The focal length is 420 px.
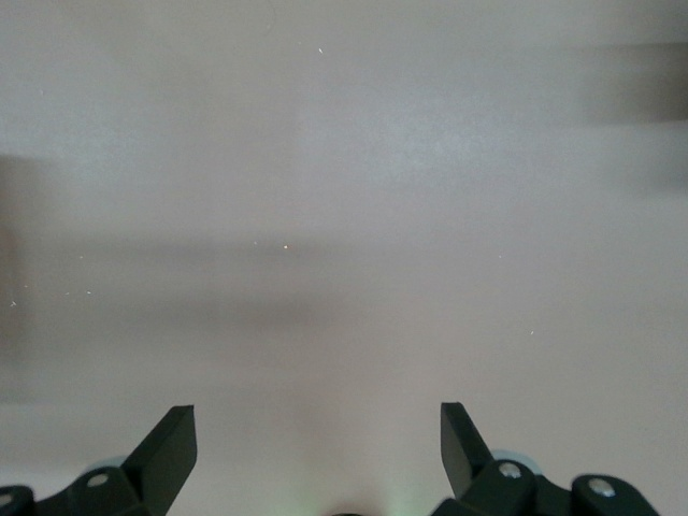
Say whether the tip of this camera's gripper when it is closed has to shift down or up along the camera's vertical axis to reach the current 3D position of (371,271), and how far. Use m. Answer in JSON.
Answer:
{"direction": "up", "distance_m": 0.042}

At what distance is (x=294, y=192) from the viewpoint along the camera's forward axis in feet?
1.96

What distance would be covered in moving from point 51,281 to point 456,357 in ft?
2.07

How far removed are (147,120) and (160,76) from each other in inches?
2.49

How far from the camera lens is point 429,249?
607 millimetres

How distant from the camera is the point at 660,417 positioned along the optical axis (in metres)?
0.64

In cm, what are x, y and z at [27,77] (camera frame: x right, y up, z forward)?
(-44.8, 25.5, 57.9)

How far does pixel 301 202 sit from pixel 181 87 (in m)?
0.23

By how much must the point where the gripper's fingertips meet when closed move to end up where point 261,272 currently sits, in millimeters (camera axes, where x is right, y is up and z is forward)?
(-116, 41, 457)

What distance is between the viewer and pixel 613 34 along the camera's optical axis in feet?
1.79

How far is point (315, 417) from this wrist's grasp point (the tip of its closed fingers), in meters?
0.53

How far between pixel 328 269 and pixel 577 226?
1.199 ft

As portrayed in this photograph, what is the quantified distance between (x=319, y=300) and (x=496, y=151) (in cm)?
33.1

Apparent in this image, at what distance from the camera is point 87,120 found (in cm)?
58.7

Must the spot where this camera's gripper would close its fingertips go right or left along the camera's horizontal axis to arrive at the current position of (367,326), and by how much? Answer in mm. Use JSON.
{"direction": "right", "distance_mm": 42}

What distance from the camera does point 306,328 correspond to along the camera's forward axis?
63.4 cm

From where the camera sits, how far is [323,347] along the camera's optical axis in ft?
2.10

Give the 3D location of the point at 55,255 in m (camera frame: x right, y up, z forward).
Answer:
(-0.441, 0.007, 0.625)

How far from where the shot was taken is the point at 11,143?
596 millimetres

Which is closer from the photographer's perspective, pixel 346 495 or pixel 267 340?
pixel 267 340

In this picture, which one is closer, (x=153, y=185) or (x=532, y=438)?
(x=153, y=185)

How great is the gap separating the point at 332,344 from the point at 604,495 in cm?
55.6

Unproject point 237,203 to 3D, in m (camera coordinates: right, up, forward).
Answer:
(-0.159, 0.081, 0.603)

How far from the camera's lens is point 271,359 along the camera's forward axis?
2.118 feet
